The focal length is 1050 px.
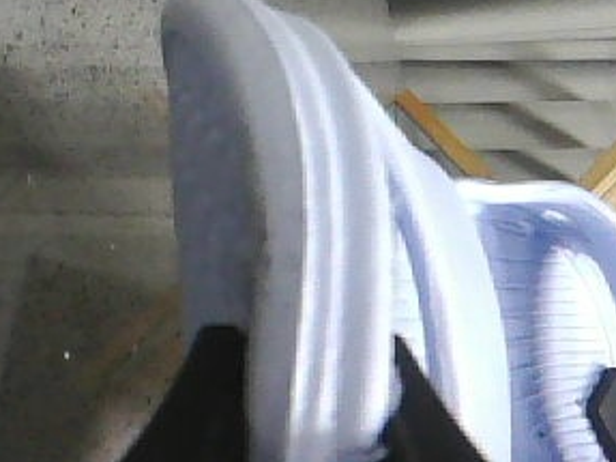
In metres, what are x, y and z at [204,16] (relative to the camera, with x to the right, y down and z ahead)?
(-0.013, -0.026, 0.128)

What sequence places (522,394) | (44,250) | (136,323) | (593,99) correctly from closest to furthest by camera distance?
(44,250), (522,394), (136,323), (593,99)

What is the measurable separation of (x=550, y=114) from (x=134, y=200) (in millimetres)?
893

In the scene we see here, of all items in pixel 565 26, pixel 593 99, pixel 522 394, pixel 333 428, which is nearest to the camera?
pixel 333 428

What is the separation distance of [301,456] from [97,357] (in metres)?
0.25

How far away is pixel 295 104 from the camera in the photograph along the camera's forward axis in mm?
107

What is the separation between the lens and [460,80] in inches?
44.52

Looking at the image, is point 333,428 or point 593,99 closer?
point 333,428

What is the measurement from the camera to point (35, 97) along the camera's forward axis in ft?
0.93

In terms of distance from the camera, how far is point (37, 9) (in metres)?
0.28

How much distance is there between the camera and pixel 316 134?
0.343ft

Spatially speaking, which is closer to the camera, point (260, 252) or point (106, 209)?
point (260, 252)

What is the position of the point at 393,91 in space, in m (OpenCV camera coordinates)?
(0.082, -0.133, 0.998)

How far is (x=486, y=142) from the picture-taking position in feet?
4.09

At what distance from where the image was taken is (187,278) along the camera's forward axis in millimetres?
132

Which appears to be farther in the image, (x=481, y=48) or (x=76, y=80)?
(x=481, y=48)

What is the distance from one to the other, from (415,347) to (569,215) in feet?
0.58

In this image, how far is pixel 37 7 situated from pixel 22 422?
4.31 inches

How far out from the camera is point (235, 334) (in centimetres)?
11.2

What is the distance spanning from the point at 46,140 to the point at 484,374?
16.8cm

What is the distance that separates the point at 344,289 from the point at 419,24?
0.97 meters

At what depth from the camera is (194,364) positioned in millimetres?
105

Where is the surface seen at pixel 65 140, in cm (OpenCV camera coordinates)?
(-6.9, -2.6, 30.1)
